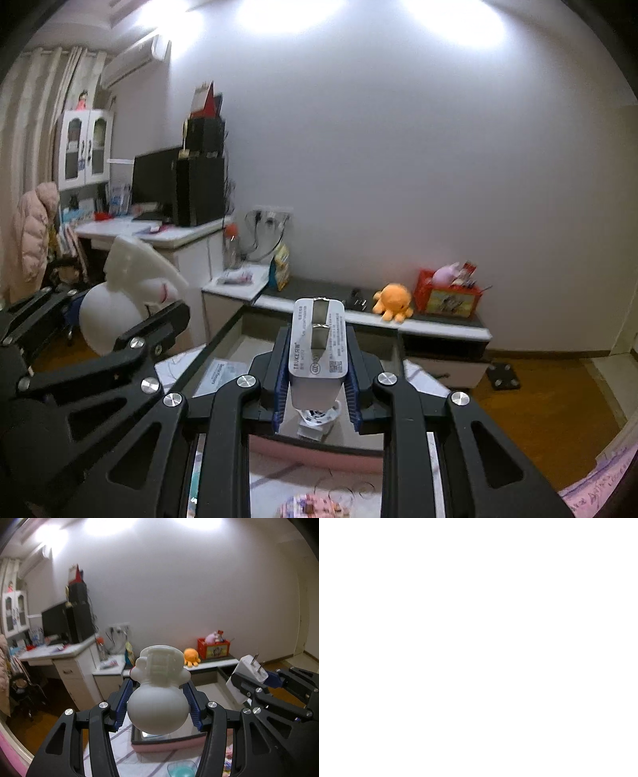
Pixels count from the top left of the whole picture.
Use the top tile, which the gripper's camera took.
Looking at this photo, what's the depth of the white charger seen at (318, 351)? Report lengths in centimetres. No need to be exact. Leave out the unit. 9
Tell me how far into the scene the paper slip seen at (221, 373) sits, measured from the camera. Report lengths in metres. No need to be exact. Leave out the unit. 0.30
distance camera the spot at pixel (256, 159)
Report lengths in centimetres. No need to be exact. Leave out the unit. 125
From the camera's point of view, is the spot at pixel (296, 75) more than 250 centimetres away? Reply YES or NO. NO
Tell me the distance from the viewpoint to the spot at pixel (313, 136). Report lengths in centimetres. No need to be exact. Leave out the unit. 115
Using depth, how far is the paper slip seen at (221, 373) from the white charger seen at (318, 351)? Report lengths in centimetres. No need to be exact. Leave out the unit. 26
